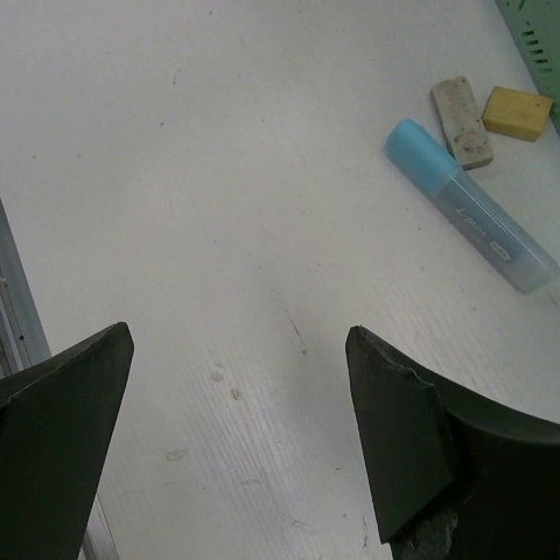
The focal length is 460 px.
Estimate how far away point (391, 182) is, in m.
0.28
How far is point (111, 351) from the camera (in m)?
0.13
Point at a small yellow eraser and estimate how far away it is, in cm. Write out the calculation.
Position in the image: (515, 113)
Endpoints: (486, 106), (546, 120)
Apparent span = √((546 - 486)² + (120 - 106)²) = 62 px
True span ≈ 3.2 cm
Distance from the camera = focal length × true span / apparent span = 460 × 3.2 / 62 = 23.7 cm
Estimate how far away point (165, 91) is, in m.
0.32
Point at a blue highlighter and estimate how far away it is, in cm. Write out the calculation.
Position in the image: (481, 221)
Endpoints: (393, 131), (544, 283)
Apparent span = √((544 - 393)² + (283 - 131)²) = 214 px
True span ≈ 11.6 cm
Distance from the camera = focal length × true span / apparent span = 460 × 11.6 / 214 = 24.9 cm
